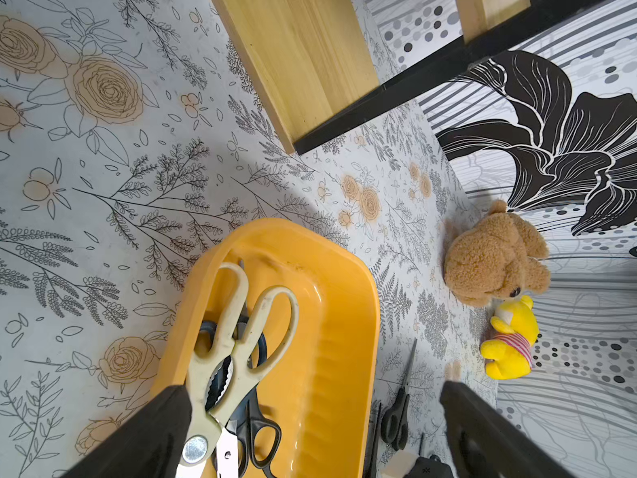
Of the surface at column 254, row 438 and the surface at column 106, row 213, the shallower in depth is the surface at column 106, row 213.
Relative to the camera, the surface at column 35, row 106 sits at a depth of 146 millimeters.
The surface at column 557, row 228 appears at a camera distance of 643 millimeters.
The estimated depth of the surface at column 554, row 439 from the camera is 644 millimeters.
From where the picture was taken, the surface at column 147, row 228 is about 180 millimeters away.
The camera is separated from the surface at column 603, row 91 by 411 millimeters.
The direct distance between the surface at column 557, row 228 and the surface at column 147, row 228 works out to 805 millimeters.
